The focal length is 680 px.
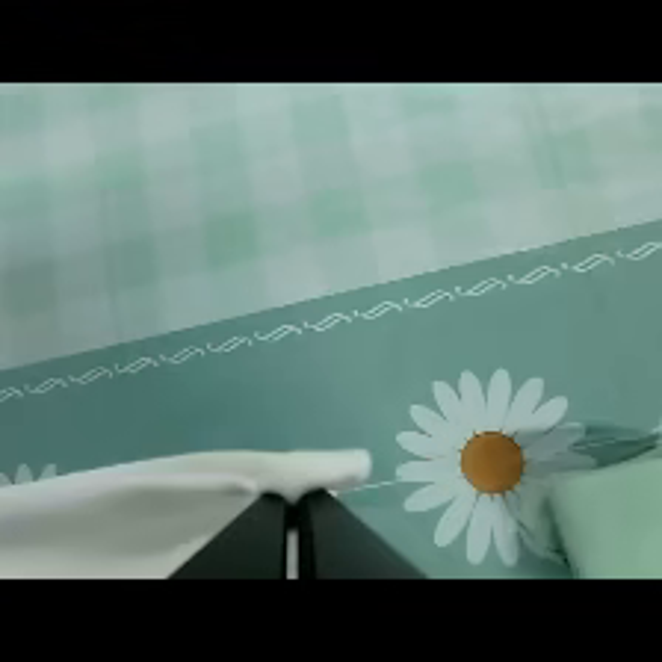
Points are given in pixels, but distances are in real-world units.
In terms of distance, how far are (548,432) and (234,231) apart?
0.852ft

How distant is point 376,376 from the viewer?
1.504 ft

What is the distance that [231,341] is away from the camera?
48.2 centimetres

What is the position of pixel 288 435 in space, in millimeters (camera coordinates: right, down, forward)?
(0, 46, 460)

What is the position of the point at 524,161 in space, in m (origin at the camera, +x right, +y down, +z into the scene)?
(0.166, -0.145, 0.476)

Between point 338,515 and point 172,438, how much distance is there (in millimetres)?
323

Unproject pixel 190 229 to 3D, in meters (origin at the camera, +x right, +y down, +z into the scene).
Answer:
(-0.073, -0.105, 0.510)

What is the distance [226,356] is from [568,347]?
0.757ft

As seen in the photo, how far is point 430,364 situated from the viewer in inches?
17.93

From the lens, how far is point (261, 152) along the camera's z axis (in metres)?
0.516

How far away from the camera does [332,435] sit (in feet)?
1.491

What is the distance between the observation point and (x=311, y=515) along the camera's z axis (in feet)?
0.541

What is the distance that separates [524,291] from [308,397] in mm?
162

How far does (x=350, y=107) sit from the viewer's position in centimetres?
51.4

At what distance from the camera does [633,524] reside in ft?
1.265

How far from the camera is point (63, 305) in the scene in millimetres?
511

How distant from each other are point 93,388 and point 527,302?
310 millimetres

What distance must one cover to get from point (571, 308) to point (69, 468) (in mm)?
362
